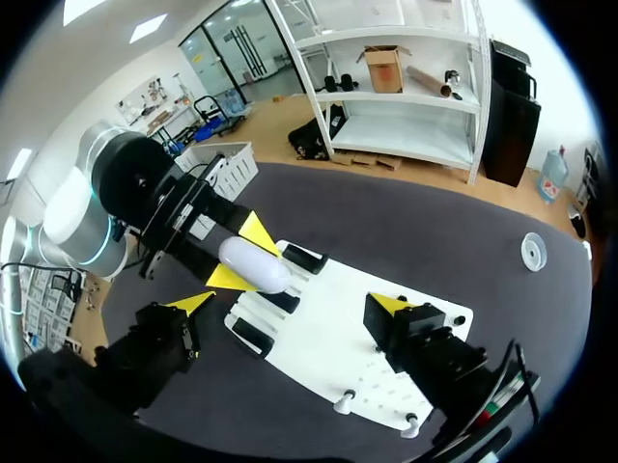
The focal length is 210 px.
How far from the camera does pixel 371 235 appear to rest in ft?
0.908

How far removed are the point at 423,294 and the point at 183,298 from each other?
380mm

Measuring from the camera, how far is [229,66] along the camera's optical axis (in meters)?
2.863

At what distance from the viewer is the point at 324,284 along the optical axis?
9.88 inches

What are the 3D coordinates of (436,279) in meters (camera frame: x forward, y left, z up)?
(0.205, -0.174, -0.068)

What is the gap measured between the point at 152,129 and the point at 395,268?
4331 millimetres

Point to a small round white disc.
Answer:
[533,251]

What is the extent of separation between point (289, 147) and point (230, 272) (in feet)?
6.620

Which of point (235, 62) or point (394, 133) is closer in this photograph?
point (394, 133)

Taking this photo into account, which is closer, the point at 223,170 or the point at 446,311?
the point at 446,311

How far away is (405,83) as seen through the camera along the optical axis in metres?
0.949

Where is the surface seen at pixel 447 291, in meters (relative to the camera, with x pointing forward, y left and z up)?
(0.191, -0.184, -0.082)

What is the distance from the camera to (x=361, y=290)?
229 mm

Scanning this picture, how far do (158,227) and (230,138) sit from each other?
10.033 ft

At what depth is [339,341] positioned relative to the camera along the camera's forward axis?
7.95 inches

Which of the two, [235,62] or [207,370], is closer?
[207,370]

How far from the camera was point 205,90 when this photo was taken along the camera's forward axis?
3384 mm

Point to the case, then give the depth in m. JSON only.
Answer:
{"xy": [253, 267], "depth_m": 0.127}

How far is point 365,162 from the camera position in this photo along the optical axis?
1431mm
